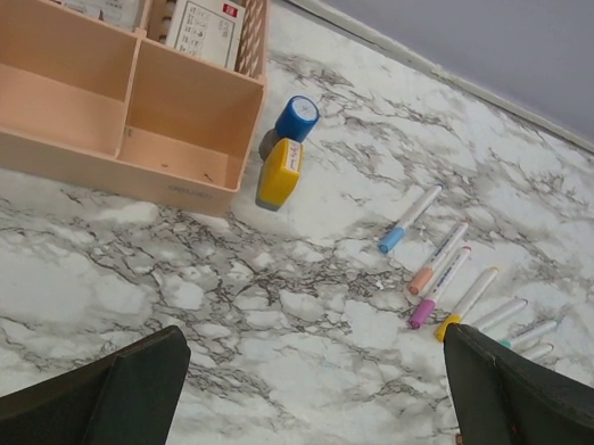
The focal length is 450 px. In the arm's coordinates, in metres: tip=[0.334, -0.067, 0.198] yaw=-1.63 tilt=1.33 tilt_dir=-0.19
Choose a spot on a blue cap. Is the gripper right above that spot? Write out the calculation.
Blue cap: at (389, 241)
Where the gripper would land: (193, 409)
Gap right in the image ~ 0.160 m
Gap up in the image ~ 0.162 m
Image right, in the arm's axes = (cos(yaw), sin(yaw)) = (cos(-1.63), sin(-1.63)) = (-0.059, -0.998)
Image up, in the arm's axes = (-sin(yaw), cos(yaw)) = (0.998, -0.059)
Move = gap right * image right + gap up * image up = 0.160 * (-0.059, -0.998) + 0.162 * (0.998, -0.059) = (0.152, -0.169) m
Goal = tip + move = (0.334, -0.067) + (0.152, -0.169) = (0.486, -0.236) m
Length of the move = sqrt(0.152**2 + (-0.169)**2) = 0.227 m
Lined up (within 0.02 m)? 0.227 >= 0.02, so no
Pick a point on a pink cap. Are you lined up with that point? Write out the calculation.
Pink cap: at (427, 306)
Where the gripper would land: (193, 409)
Gap right in the image ~ 0.199 m
Gap up in the image ~ 0.104 m
Image right, in the arm's axes = (cos(yaw), sin(yaw)) = (cos(-1.63), sin(-1.63)) = (-0.059, -0.998)
Image up, in the arm's axes = (-sin(yaw), cos(yaw)) = (0.998, -0.059)
Move = gap right * image right + gap up * image up = 0.199 * (-0.059, -0.998) + 0.104 * (0.998, -0.059) = (0.092, -0.205) m
Goal = tip + move = (0.334, -0.067) + (0.092, -0.205) = (0.426, -0.272) m
Length of the move = sqrt(0.092**2 + (-0.205)**2) = 0.225 m
Lined up (within 0.02 m)? 0.225 >= 0.02, so no
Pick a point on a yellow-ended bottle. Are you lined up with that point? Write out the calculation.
Yellow-ended bottle: at (280, 173)
Where the gripper would land: (193, 409)
Gap right in the image ~ 0.034 m
Gap up in the image ~ 0.171 m
Image right, in the arm's axes = (cos(yaw), sin(yaw)) = (cos(-1.63), sin(-1.63)) = (-0.059, -0.998)
Image up, in the arm's axes = (-sin(yaw), cos(yaw)) = (0.998, -0.059)
Move = gap right * image right + gap up * image up = 0.034 * (-0.059, -0.998) + 0.171 * (0.998, -0.059) = (0.169, -0.044) m
Goal = tip + move = (0.334, -0.067) + (0.169, -0.044) = (0.503, -0.111) m
Length of the move = sqrt(0.169**2 + (-0.044)**2) = 0.175 m
Lined up (within 0.02 m)? 0.175 >= 0.02, so no
